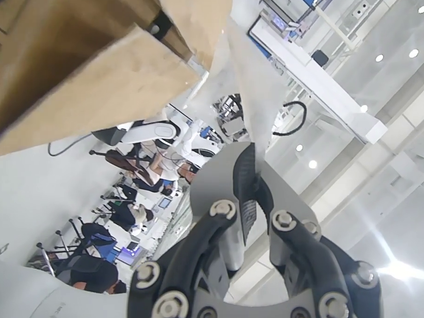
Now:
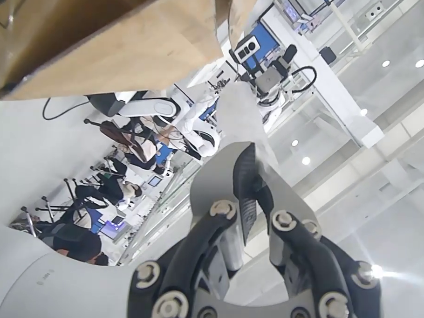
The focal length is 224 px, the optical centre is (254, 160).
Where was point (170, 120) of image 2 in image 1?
[171, 141]
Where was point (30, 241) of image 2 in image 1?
[41, 277]
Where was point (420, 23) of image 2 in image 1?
[408, 14]
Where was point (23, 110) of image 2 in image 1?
[26, 152]
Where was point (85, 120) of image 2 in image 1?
[90, 152]
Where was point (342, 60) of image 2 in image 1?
[335, 61]
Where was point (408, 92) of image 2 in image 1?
[406, 83]
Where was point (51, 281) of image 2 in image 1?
[64, 314]
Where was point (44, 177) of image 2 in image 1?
[57, 211]
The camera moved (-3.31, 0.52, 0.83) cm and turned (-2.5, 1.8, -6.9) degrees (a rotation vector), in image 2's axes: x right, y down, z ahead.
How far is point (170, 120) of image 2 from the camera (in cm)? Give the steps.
In image 1: (171, 141)
Lens distortion: small
Corrected for the turn = (171, 141) rotated by (2.5, -1.8, 6.9) degrees = (166, 120)
Disparity in x = 166 - 170 = -4 px, too small to triangulate
Depth ~ 209.5 cm
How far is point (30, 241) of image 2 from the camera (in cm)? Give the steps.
In image 1: (41, 277)
Lens distortion: too large to triangulate
Depth ~ 46.7 cm
